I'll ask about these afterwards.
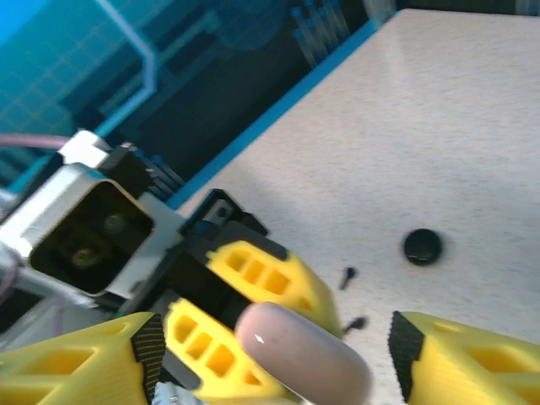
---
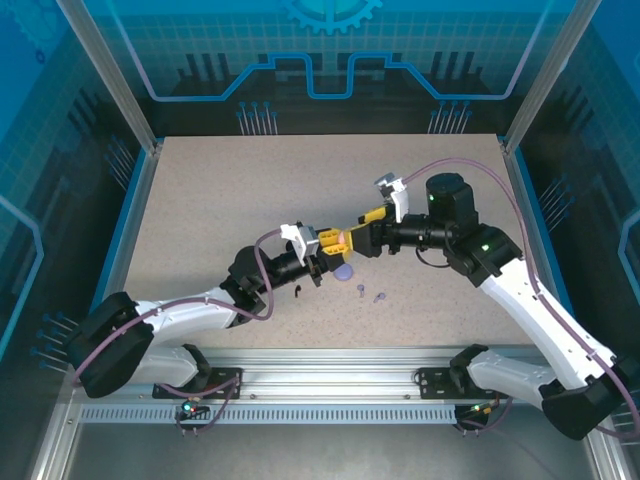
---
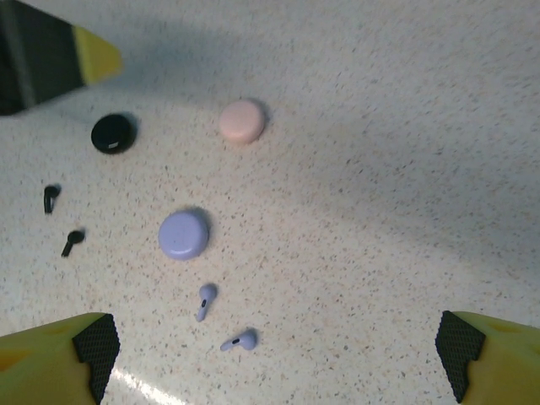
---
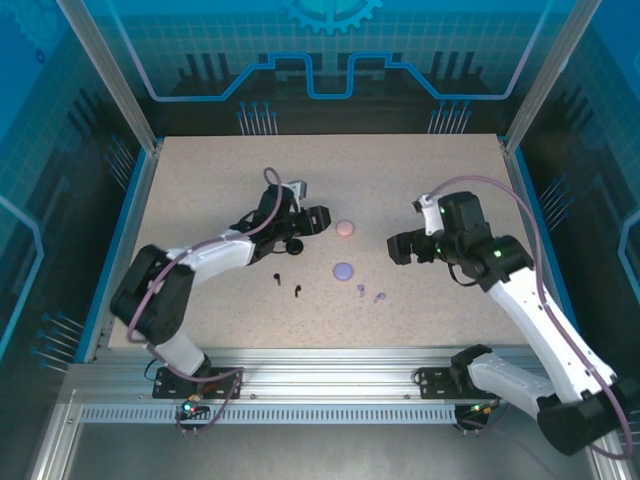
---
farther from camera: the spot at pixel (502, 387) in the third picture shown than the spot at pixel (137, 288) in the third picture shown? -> no
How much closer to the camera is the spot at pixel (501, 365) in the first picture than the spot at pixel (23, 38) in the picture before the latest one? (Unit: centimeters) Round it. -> 11
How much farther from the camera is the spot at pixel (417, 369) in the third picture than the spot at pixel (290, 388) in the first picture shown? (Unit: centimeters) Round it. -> 17
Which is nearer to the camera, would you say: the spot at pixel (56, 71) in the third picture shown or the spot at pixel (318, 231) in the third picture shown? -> spot at pixel (56, 71) in the third picture shown
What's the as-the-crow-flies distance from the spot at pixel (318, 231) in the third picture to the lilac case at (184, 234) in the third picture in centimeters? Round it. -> 13
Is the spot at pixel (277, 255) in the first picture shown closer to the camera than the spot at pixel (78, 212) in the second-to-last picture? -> yes
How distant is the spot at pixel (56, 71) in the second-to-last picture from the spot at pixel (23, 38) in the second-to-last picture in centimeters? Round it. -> 2
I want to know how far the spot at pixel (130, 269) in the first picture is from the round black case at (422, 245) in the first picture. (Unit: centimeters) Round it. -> 34
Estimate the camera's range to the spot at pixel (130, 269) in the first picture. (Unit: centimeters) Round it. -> 17
